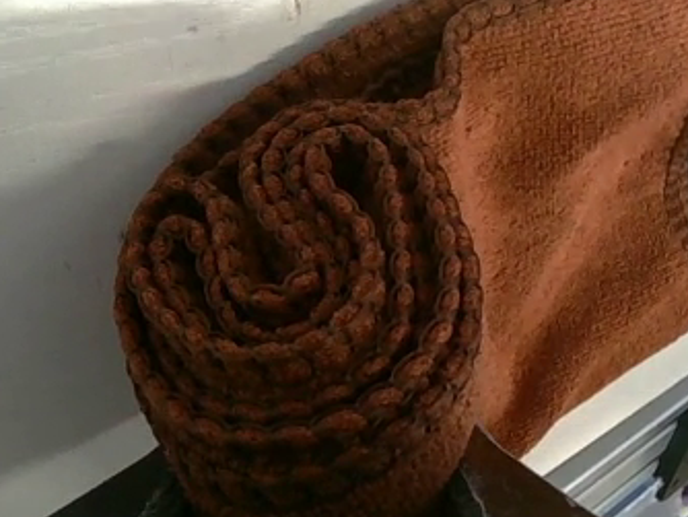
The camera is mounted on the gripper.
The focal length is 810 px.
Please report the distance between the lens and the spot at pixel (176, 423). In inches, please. 3.7 in
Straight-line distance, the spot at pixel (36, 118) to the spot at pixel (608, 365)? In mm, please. 166 mm
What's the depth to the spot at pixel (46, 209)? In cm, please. 11.5 cm
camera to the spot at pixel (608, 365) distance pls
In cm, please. 21.8 cm
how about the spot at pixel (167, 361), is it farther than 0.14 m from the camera No
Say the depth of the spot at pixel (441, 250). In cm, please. 10.1 cm
